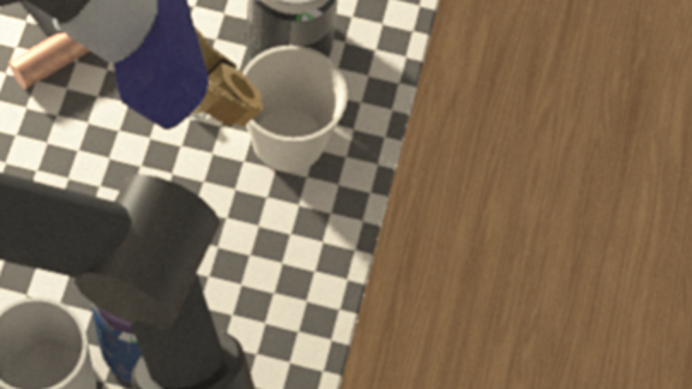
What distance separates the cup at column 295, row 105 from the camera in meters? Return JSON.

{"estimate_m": 1.34}

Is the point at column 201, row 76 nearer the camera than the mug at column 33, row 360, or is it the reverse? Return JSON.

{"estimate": "point at column 201, row 76"}

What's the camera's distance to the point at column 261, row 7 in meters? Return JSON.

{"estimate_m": 1.28}

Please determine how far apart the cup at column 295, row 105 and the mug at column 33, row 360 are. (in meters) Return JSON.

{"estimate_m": 0.32}

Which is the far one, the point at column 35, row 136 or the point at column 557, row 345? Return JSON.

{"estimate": "point at column 557, row 345"}

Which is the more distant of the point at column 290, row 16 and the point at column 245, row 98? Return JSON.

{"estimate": "point at column 290, row 16"}

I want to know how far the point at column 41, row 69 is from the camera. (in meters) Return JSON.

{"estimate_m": 1.33}

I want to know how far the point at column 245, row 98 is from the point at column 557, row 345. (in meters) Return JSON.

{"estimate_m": 1.07}

